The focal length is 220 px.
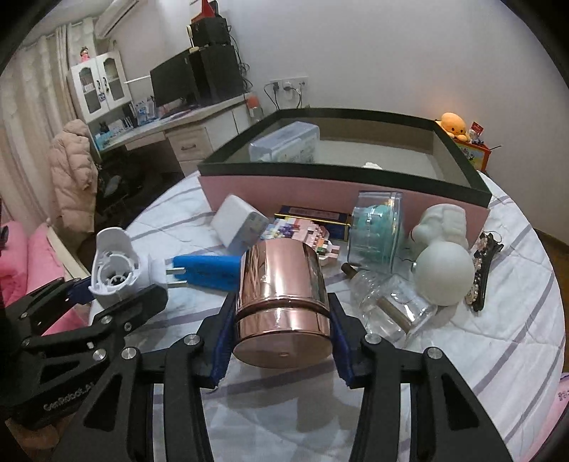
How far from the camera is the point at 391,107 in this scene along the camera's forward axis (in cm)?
94.0

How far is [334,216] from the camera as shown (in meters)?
0.18

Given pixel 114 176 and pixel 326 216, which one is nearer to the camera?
pixel 326 216

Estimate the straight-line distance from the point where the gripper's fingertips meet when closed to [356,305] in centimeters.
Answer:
5.2

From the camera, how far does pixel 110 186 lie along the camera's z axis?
4.430 feet

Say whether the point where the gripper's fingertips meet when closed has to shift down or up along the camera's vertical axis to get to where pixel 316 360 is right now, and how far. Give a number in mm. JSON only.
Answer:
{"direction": "down", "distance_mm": 23}

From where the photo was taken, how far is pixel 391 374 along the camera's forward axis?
0.06 m

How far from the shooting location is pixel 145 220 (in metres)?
0.26

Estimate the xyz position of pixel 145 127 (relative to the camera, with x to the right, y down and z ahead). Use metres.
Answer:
(-1.026, -0.878, 1.266)

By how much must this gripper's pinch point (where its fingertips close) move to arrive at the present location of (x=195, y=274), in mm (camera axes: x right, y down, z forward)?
(-67, -12, 33)

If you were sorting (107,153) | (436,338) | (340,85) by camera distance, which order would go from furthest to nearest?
(107,153) > (340,85) > (436,338)

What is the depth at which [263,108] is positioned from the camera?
125.0 centimetres

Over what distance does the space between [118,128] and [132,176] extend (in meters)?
0.81

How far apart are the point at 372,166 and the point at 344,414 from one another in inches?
8.55

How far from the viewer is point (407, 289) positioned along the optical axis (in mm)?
125

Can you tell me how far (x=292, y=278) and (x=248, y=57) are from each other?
1.52 metres

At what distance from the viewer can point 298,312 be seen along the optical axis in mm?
84

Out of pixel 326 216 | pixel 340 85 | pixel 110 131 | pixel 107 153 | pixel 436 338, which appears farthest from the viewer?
pixel 110 131

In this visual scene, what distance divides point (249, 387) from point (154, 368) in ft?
0.22

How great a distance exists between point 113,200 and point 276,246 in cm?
189.6

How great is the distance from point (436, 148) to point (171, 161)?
2375mm

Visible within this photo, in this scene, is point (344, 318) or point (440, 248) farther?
point (440, 248)

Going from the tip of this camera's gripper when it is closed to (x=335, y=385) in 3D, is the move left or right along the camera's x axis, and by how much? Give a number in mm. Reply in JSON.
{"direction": "right", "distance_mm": 30}

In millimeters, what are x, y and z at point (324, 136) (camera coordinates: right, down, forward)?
(78, -189, 350)

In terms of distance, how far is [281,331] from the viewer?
0.257 ft

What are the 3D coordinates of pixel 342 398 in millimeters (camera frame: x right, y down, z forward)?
(34, 86, 96)

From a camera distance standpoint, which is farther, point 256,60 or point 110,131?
point 110,131
